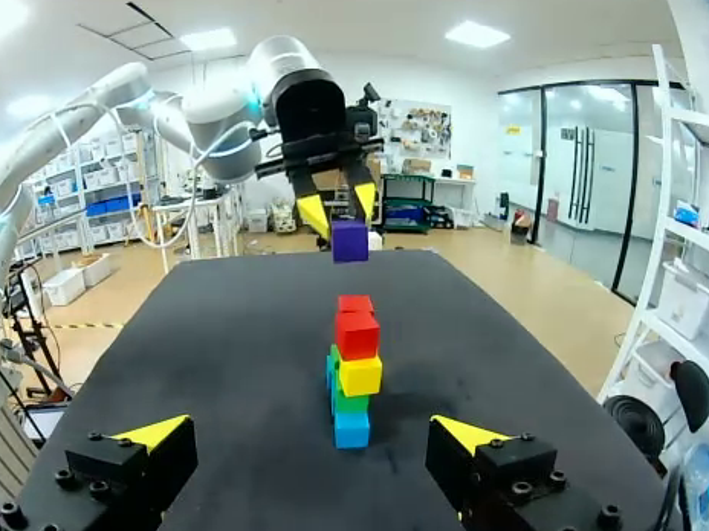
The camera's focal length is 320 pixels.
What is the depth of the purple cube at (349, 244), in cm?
25.9
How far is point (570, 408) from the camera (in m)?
0.30
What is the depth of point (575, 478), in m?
0.21
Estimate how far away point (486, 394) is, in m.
0.34
